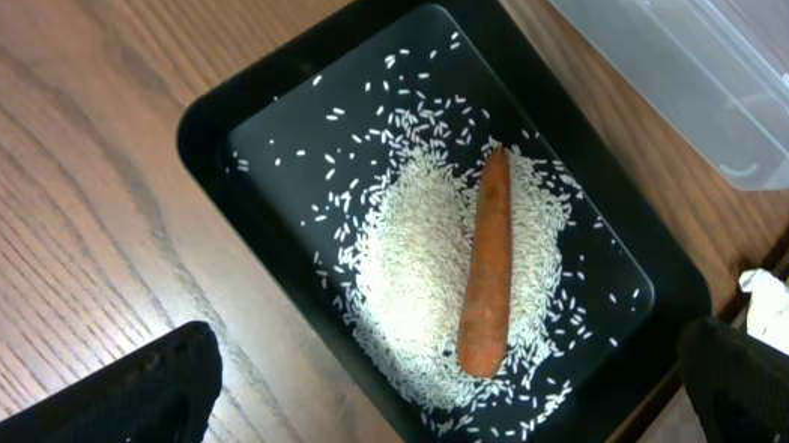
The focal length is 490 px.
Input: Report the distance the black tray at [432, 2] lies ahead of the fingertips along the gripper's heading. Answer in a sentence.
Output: For the fingertips to be even with the black tray at [432, 2], the arm must advance 0.250 m.
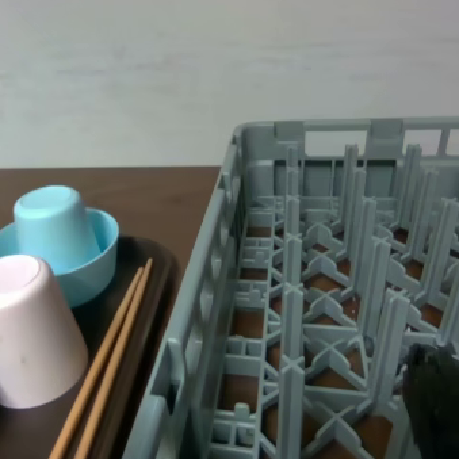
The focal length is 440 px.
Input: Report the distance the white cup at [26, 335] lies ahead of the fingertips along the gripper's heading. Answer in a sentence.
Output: For the fingertips to be even with the white cup at [26, 335], the arm must advance 0.143 m.
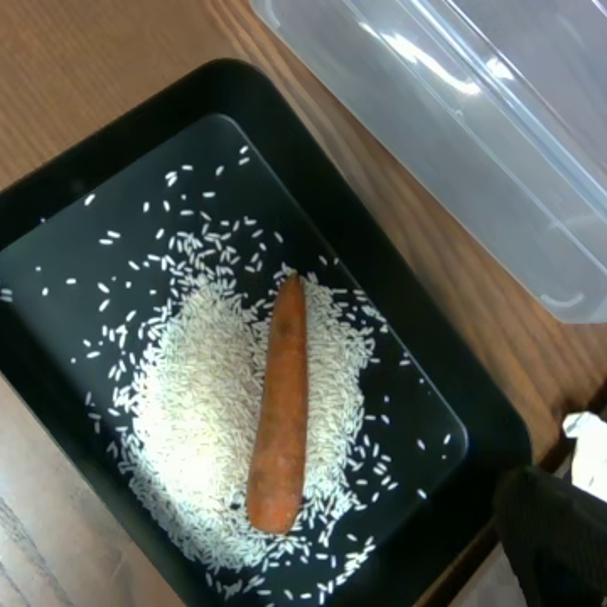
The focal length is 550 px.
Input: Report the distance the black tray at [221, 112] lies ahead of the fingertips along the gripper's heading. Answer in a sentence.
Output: For the fingertips to be even with the black tray at [221, 112], the arm must advance 0.250 m.
